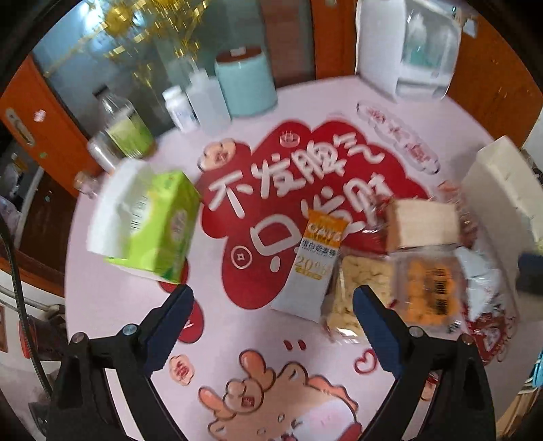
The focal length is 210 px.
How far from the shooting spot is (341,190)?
0.907ft

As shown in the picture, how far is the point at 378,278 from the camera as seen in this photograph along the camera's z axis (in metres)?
0.191

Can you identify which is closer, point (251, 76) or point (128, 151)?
point (251, 76)

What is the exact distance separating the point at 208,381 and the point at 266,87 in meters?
0.479

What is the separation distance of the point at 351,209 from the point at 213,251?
18.8cm

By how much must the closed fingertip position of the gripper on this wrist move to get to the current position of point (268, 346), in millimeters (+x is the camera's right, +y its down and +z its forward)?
(-2, 93, 73)

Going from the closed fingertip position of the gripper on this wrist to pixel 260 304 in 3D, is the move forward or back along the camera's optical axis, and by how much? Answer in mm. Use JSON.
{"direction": "forward", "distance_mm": 95}

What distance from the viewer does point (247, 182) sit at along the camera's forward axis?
0.303 metres

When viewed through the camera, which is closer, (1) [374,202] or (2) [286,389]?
(2) [286,389]

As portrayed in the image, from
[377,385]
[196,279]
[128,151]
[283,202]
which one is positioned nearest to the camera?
[377,385]

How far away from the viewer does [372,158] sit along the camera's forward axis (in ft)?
0.968

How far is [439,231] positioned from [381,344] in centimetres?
20.7

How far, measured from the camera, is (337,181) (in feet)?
0.928

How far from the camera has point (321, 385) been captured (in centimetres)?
17.5

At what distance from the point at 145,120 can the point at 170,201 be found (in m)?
0.322

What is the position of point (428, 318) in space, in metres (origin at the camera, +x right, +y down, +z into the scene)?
(0.160, 0.089, 0.151)

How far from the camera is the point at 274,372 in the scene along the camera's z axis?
0.189 meters

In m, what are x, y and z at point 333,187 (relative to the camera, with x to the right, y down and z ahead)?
(0.089, -0.060, 0.280)

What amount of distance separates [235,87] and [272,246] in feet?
0.972

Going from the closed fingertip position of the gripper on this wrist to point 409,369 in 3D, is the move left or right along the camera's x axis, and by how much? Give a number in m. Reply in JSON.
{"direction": "right", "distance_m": 0.048}

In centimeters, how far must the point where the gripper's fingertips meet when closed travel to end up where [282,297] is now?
8.7

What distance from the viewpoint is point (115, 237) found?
180mm

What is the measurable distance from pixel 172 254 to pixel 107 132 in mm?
294

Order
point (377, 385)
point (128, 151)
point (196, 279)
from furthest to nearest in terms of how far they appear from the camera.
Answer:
point (128, 151) > point (196, 279) > point (377, 385)

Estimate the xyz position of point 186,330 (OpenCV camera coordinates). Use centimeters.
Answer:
(-10.2, 12.4, 22.0)

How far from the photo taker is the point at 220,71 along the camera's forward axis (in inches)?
11.46
